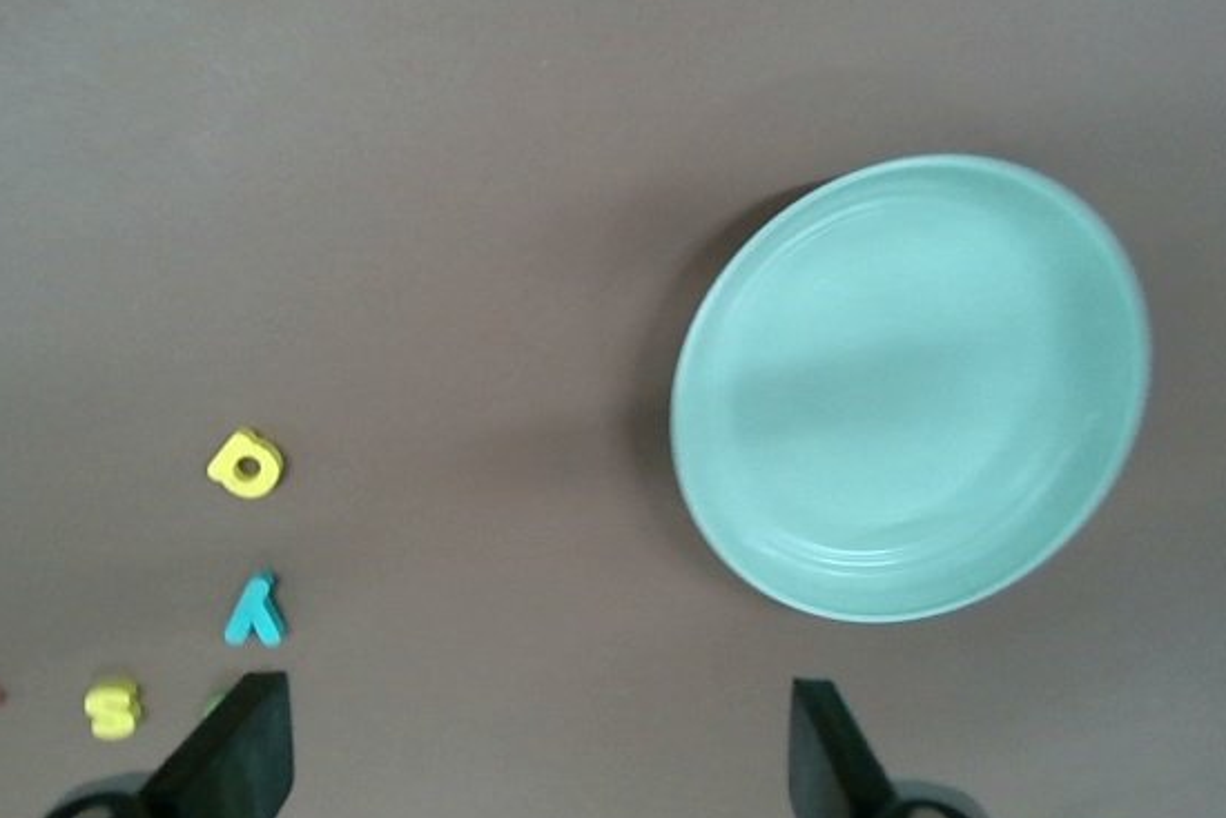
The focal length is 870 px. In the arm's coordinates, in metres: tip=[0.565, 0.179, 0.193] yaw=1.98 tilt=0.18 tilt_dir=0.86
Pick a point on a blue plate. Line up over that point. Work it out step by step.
Blue plate: pixel (915, 375)
Where the gripper would land: (535, 395)
Error right in the image: about 0.161 m
Error up in the image: about 0.004 m
Image right, in the arm's axes = (cos(yaw), sin(yaw)) = (cos(1.98), sin(1.98)) = (-0.398, 0.917)
Image up, in the arm's axes = (-sin(yaw), cos(yaw)) = (-0.917, -0.398)
Move = error right * image right + error up * image up = 0.161 * (-0.398, 0.917) + 0.004 * (-0.917, -0.398) = (-0.068, 0.146) m
New position = tip + move = (0.565, 0.179) + (-0.068, 0.146) = (0.497, 0.325) m
Distance to move = sqrt((-0.068)^2 + 0.146^2) = 0.161 m
Lined up to begin with (within 0.02 m)? 0.161 >= 0.02, so no
